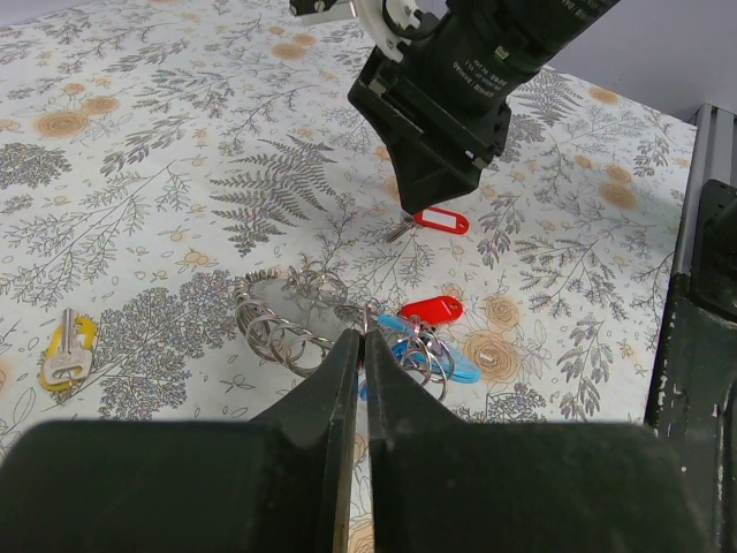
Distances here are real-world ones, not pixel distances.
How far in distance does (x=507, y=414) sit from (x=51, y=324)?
11.46 inches

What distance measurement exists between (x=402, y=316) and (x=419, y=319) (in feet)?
0.04

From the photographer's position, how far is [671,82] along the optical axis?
0.62 m

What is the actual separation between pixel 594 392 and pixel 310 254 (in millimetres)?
225

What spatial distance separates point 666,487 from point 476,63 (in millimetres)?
244

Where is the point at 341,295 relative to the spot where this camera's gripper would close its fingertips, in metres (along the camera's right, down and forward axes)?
(-0.018, -0.009, 0.173)

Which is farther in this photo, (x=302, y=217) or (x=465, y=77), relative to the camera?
(x=302, y=217)

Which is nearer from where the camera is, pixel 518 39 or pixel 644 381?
pixel 518 39

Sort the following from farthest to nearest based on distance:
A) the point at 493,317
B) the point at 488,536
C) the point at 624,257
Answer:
1. the point at 624,257
2. the point at 493,317
3. the point at 488,536

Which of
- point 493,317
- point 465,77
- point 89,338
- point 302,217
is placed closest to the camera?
point 465,77

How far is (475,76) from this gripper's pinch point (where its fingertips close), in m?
0.17

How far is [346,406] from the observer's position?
0.09 meters

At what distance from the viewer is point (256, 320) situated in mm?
286

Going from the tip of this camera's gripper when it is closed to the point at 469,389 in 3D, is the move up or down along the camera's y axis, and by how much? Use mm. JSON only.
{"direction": "down", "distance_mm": 51}

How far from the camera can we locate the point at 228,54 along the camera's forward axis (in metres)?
0.51

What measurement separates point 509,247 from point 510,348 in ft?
0.34

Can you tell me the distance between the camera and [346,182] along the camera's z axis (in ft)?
1.31

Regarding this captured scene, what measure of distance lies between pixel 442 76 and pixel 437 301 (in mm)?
151

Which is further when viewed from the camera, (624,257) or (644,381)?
(624,257)

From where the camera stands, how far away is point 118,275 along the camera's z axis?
0.30 metres

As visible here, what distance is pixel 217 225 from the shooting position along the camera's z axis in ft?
1.13

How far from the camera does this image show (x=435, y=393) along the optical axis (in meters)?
0.29

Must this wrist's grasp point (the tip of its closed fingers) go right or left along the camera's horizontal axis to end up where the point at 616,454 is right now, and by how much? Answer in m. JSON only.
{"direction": "right", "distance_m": 0.022}

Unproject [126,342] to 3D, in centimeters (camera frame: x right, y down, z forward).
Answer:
(-15.1, 3.7, 27.5)

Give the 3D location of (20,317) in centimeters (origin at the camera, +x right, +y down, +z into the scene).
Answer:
(-21.8, 2.2, 27.4)

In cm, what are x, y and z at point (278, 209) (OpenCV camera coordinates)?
(-7.6, -6.0, 36.6)

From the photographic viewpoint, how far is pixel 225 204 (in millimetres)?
360
